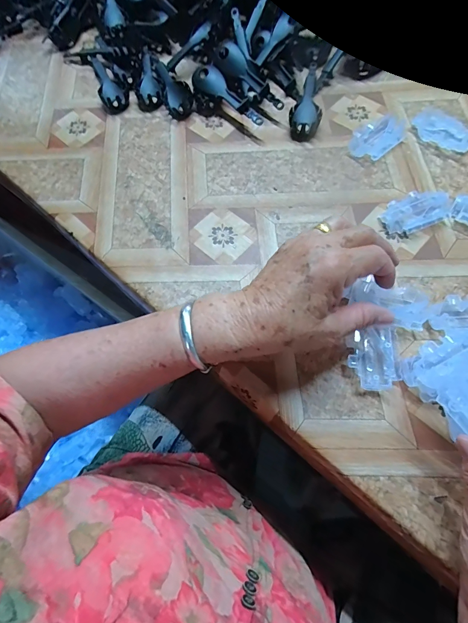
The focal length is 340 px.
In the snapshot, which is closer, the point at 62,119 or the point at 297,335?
the point at 297,335

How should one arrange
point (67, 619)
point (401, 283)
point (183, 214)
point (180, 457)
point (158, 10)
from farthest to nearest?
point (158, 10), point (180, 457), point (183, 214), point (401, 283), point (67, 619)

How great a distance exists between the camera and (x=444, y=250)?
0.340 metres

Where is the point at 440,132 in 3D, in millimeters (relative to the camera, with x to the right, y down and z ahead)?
(235, -204, 389)

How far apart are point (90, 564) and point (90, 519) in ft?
0.095

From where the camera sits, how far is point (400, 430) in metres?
0.279

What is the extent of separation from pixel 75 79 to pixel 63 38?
0.260 ft

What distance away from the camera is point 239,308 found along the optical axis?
0.249 metres

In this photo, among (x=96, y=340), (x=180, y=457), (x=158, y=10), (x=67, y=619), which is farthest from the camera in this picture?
(x=158, y=10)

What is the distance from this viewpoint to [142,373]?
26.1 centimetres

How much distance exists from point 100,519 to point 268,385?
160mm

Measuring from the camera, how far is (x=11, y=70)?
0.483 m

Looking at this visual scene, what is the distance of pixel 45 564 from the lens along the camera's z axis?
18.7 centimetres

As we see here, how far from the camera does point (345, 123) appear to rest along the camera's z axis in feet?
1.362

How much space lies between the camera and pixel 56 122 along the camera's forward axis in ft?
1.453

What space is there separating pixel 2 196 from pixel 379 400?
1.121 meters

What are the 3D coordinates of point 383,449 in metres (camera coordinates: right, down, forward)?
(0.121, 0.112, 0.276)

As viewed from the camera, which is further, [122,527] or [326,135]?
[326,135]

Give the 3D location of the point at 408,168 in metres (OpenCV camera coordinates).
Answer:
(0.196, -0.161, 0.382)

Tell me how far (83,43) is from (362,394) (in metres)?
0.609

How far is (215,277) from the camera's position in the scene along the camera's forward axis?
348 millimetres

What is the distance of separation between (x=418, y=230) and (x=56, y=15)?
567mm

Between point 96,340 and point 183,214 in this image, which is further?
point 183,214
